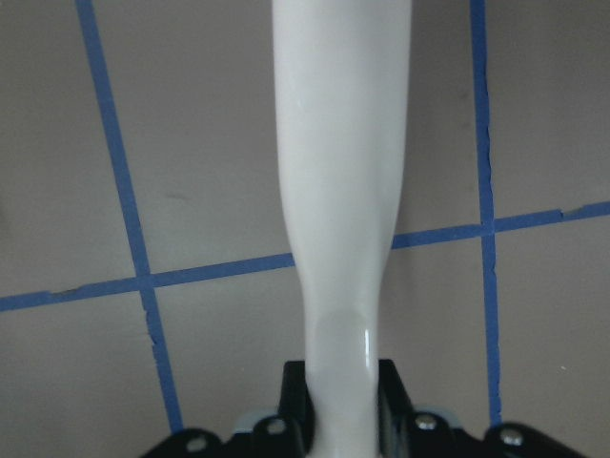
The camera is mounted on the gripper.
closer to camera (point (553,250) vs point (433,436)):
Point (433,436).
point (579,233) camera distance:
0.314 metres.
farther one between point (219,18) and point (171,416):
Point (171,416).
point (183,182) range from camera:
0.286 metres.
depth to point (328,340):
0.137 metres.
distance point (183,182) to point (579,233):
0.278 metres.
